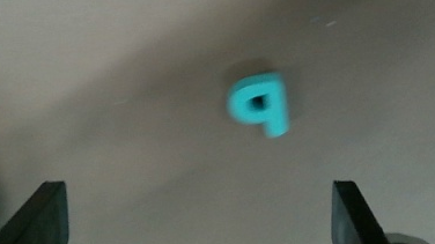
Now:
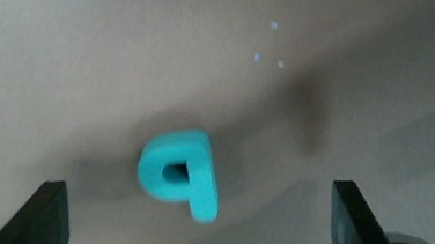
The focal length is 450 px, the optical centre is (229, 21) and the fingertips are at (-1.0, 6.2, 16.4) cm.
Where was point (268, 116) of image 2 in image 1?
[322, 59]
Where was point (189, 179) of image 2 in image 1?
[267, 108]
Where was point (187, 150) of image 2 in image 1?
[267, 89]
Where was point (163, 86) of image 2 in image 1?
[247, 40]
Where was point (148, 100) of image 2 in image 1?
[234, 48]
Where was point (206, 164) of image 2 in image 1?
[281, 97]
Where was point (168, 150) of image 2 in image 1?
[252, 89]
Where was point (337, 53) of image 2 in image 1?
[369, 15]
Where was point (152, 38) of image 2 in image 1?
[238, 9]
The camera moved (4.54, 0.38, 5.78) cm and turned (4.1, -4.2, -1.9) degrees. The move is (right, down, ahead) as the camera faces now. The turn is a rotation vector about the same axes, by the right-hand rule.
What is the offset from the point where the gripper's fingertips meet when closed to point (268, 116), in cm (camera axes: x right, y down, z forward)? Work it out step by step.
Match in image 1: (322, 59)
Lens distortion: small
Without the rotation = (322, 59) rotated by (-4.1, 4.2, 1.9) degrees = (356, 96)
Parallax in x = 356 - 268 = 88 px
Pixels from centre = 356 - 229 = 127 px
Depth = (focal length * move right - pixels from centre * move ahead) / parallax = (450 * 4.54 - 127 * 5.78) / 88 = (2043 - 734.06) / 88 = 1308.94 / 88 = 14.9 cm
Right of the camera = (x - centre x) * depth / focal length = (268 - 229) * 14.9 / 450 = 1.3 cm
Down from the camera = (y - centre y) * depth / focal length = (116 - 21) * 14.9 / 450 = 3.1 cm
From the fingertips = (right, down, depth) - fingertips = (1.3, 3.1, 14.9) - (-1.0, 6.2, 16.4) = (2.3, -3.1, -1.5) cm
If I closed now, would that point be between the fingertips? no
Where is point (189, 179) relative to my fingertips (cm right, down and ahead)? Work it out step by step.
Match in image 1: (267, 108)
Lens distortion: small
Without the rotation = (267, 108) rotated by (-4.1, 4.2, 1.9) degrees = (298, 145)
Parallax in x = 298 - 189 = 109 px
Pixels from centre = 298 - 229 = 69 px
Depth = (focal length * move right - pixels from centre * move ahead) / parallax = (450 * 4.54 - 69 * 5.78) / 109 = (2043 - 398.82) / 109 = 1644.18 / 109 = 15.1 cm
Right of the camera = (x - centre x) * depth / focal length = (189 - 229) * 15.1 / 450 = -1.3 cm
Down from the camera = (y - centre y) * depth / focal length = (179 - 21) * 15.1 / 450 = 5.3 cm
From the fingertips = (right, down, depth) - fingertips = (-1.3, 5.3, 15.1) - (-1.0, 6.2, 16.4) = (-0.3, -0.9, -1.3) cm
If I closed now, would that point be between the fingertips? maybe
